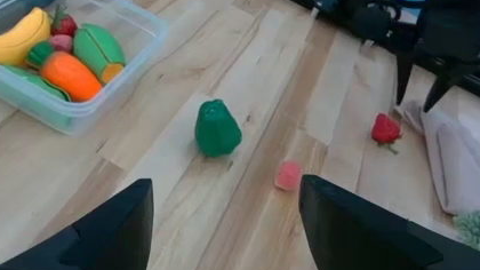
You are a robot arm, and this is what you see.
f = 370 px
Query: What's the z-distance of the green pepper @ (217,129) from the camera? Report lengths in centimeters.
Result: The camera is 36.8 centimeters from the green pepper @ (217,129).
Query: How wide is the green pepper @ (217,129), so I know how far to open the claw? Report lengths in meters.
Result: I'd say 0.044 meters.
